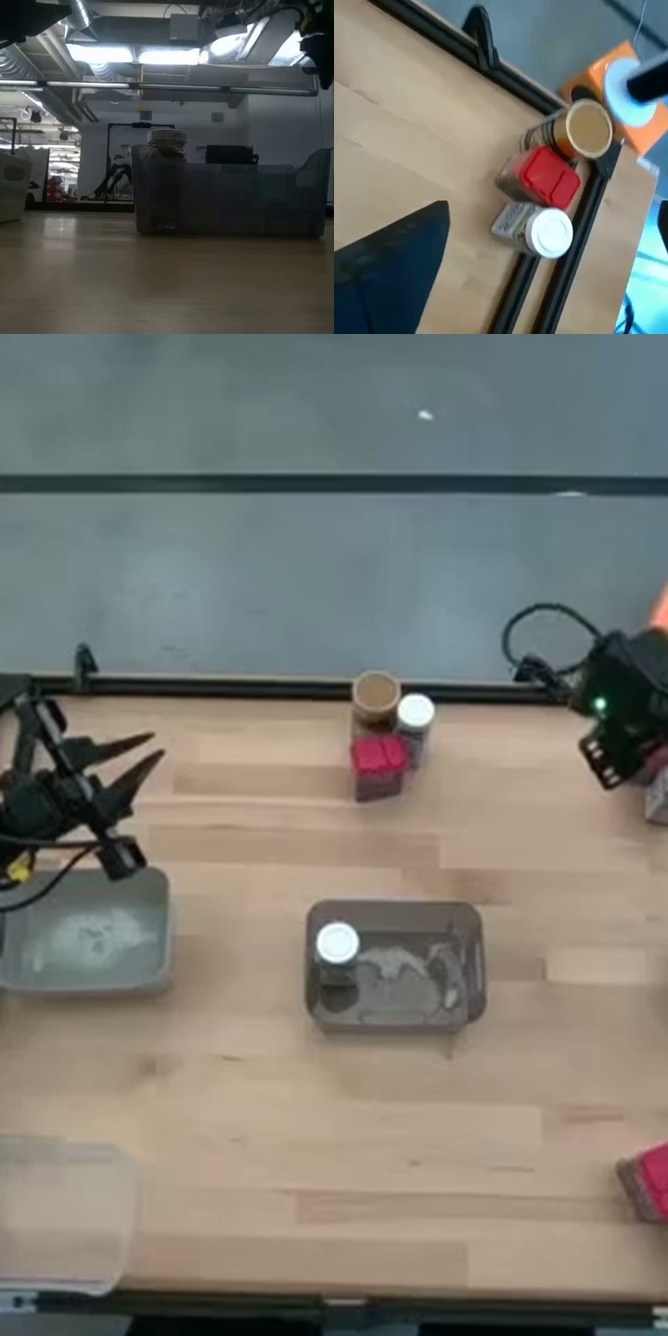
Is the red packet seen at 541,176 still farther away than 24cm along the line the tool tip is pointing? Answer yes or no. Answer: no
Is the tan-lidded jar seen at 587,129 still farther away than 10cm along the line the tool tip is pointing? Answer yes or no. Answer: yes
Is the white-lidded jar seen at 549,231 still farther away than 10cm along the line the tool tip is pointing? Answer yes or no. Answer: yes
Which vertical way does the arm shift, in its camera's picture, to aim straight at the white-lidded jar seen at 549,231? Answer: down
Compute the lateral displacement of the tan-lidded jar seen at 587,129 from the center of the fingertips. In centimetres, please. Answer: 5.3 to the right
